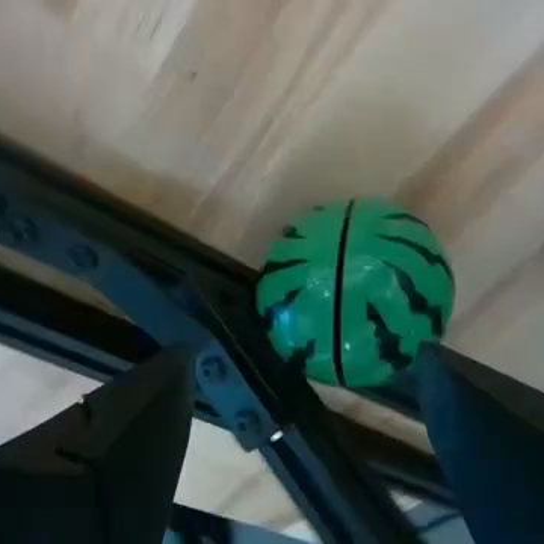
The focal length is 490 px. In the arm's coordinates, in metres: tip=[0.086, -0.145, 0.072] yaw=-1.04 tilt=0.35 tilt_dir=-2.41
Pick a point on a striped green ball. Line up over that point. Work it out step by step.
Striped green ball: at (357, 295)
Spot straight below the gripper: (286, 245)
Error right in the image ≈ 0.017 m
Error up in the image ≈ -0.004 m
Image right, in the arm's axes = (cos(yaw), sin(yaw)) = (cos(-1.04), sin(-1.04)) = (0.506, -0.862)
Image up, in the arm's axes = (-sin(yaw), cos(yaw)) = (0.862, 0.506)
Move = error right × image right + error up × image up = 0.017 × (0.506, -0.862) + (-0.004) × (0.862, 0.506) = (0.005, -0.017) m
Goal = tip + move = (0.086, -0.145) + (0.005, -0.017) = (0.091, -0.162) m
Distance to move = √(0.005² + (-0.017)²) = 0.018 m
Lined up to begin with (within 0.02 m)? 0.018 < 0.02, so yes
